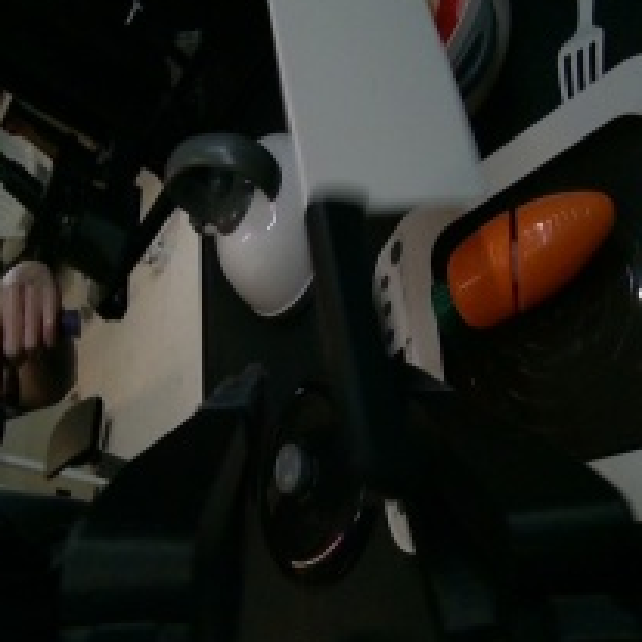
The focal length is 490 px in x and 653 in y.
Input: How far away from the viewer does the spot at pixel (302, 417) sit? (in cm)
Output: About 30.9 centimeters from the camera.
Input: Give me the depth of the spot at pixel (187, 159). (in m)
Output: Depth: 0.308 meters.
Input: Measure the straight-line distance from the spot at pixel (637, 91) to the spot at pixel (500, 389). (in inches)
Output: They're about 4.5 inches apart.
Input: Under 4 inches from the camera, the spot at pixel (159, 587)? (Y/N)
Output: Y.
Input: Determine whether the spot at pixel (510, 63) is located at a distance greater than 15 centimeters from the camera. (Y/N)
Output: Y.
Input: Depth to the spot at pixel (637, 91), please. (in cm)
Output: 21.7 centimeters.
